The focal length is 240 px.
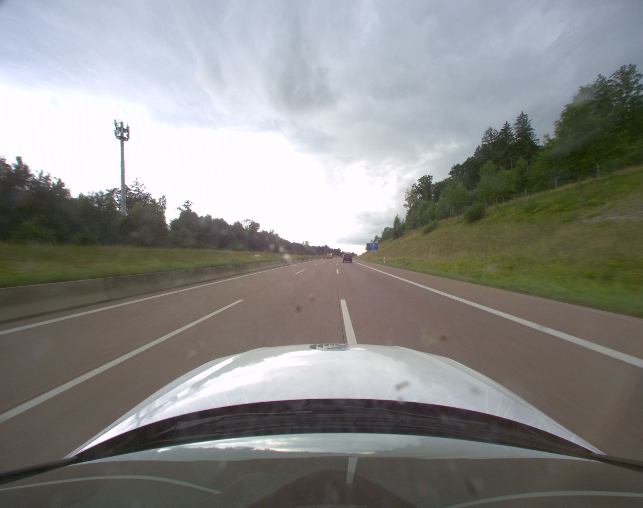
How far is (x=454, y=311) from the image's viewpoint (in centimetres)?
630

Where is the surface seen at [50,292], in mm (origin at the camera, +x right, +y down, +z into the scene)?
(-7788, 1100, 6805)

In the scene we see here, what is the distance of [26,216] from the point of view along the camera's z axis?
35.0 meters

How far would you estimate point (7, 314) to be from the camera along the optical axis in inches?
229

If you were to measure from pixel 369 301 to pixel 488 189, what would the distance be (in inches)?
1323

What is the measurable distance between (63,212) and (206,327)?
55.0m

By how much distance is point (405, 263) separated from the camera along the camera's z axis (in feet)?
106

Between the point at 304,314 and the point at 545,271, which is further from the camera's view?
the point at 545,271

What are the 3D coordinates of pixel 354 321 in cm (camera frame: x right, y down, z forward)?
(65, 155, 550)

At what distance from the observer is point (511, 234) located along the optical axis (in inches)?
892

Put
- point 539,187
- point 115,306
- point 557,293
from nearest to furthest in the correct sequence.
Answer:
point 115,306
point 557,293
point 539,187

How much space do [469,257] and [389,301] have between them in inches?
749

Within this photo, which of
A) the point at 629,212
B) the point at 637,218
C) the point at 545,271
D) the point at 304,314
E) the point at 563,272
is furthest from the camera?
the point at 629,212

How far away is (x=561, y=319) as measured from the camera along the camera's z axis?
540 cm

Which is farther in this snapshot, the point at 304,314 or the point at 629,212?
the point at 629,212

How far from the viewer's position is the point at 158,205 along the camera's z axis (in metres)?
67.5

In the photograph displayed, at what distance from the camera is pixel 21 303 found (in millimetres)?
6124

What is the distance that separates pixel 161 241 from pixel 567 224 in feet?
253

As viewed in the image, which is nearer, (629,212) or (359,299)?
(359,299)

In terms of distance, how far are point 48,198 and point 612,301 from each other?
59.4 meters

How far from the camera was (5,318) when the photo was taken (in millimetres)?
5699

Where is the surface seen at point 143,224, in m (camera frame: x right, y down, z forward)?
(-43.47, -6.66, 57.13)

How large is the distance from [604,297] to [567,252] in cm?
881
